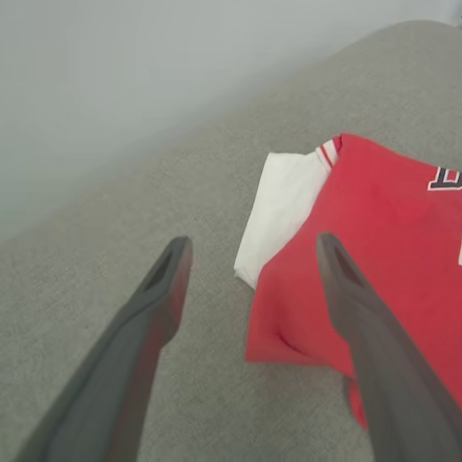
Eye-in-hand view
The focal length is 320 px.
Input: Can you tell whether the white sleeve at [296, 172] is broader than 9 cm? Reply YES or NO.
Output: NO.
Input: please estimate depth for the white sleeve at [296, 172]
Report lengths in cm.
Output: 27.9 cm.
